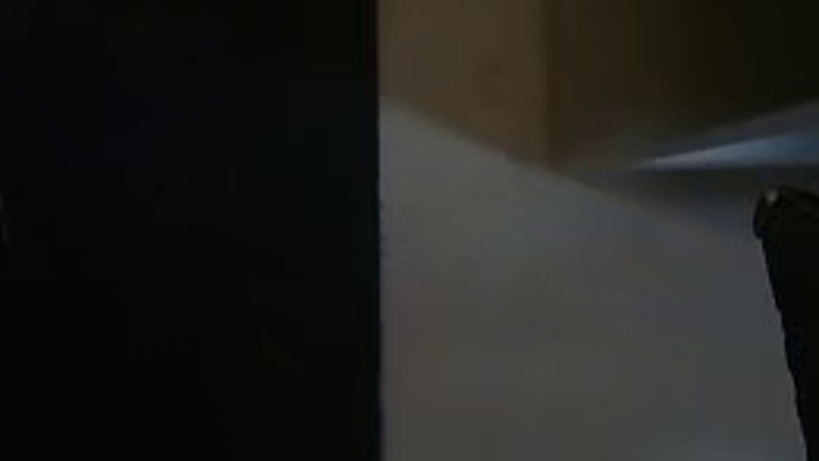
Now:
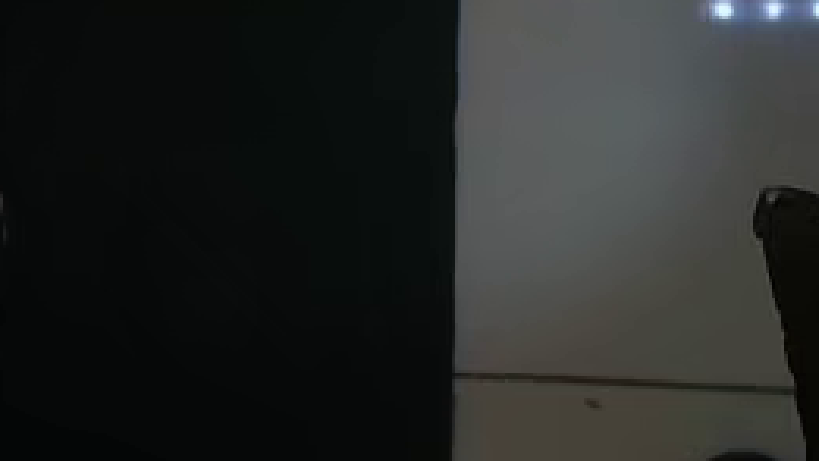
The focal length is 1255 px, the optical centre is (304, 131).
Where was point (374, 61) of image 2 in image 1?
[296, 323]
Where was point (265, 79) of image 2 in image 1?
[185, 345]
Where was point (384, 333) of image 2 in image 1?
out of view
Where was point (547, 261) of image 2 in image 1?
out of view
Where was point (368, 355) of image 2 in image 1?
out of view
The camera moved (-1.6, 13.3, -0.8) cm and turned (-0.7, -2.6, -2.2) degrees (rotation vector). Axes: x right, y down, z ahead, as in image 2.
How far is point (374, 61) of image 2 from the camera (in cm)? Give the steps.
Same point in image 1: (296, 323)
Lens distortion: small
With the camera's turn undone = (296, 323) rotated by (0.7, 2.6, 2.2) degrees = (346, 308)
Shift in y = 308 − 61 = 247 px
Pixels from centre = 308 − 131 = 177 px
Depth = (focal length × move down − pixels from centre × move ahead) / shift = (1255 × 13.3 − 177 × (-0.8)) / 247 = (16691.5 − (-141.6)) / 247 = 16833.1 / 247 = 68.2 cm
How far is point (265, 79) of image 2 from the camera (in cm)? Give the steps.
Same point in image 1: (185, 345)
Lens distortion: small
With the camera's turn undone = (185, 345) rotated by (0.7, 2.6, 2.2) degrees = (235, 325)
Shift in y = 325 − 79 = 246 px
Pixels from centre = 325 − 131 = 194 px
Depth = (focal length × move down − pixels from centre × move ahead) / shift = (1255 × 13.3 − 194 × (-0.8)) / 246 = (16691.5 − (-155.2)) / 246 = 16846.7 / 246 = 68.5 cm
